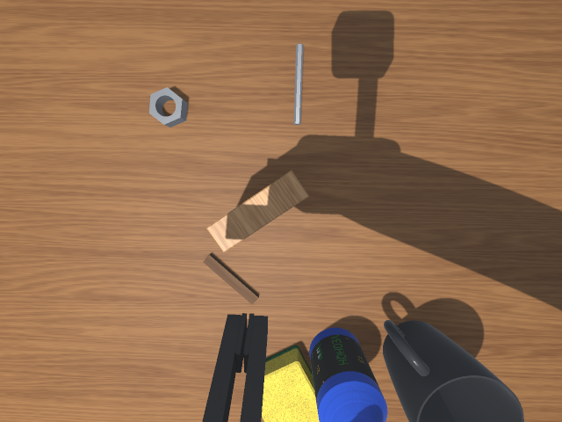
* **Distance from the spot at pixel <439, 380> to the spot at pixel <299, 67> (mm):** 312mm
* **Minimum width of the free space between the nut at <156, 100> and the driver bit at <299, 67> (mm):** 114mm
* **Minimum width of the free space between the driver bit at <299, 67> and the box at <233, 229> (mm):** 51mm
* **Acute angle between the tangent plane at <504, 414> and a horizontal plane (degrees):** 88 deg
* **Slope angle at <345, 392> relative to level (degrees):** 55 deg
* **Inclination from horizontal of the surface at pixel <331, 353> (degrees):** 90 deg
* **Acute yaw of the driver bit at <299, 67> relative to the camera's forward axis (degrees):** 3 deg
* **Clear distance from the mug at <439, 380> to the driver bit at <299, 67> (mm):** 221mm
